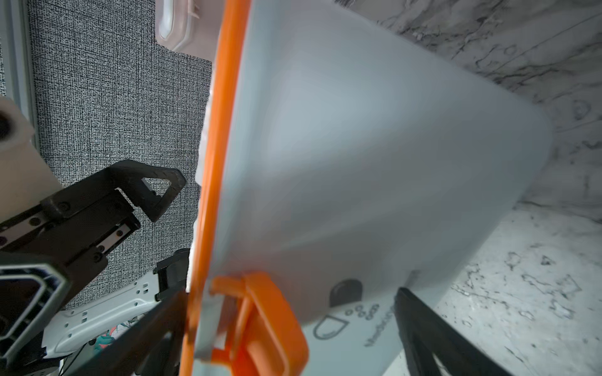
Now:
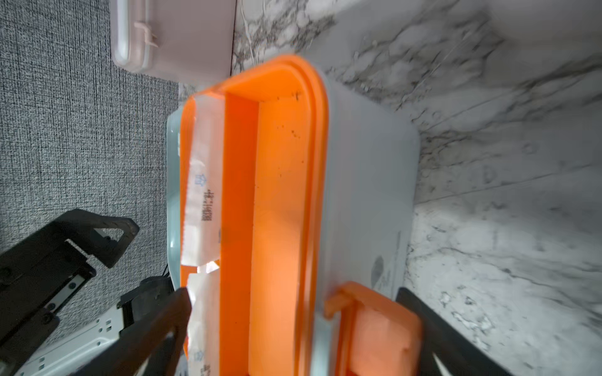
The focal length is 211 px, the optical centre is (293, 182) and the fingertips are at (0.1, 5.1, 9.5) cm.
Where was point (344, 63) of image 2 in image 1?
[393, 14]
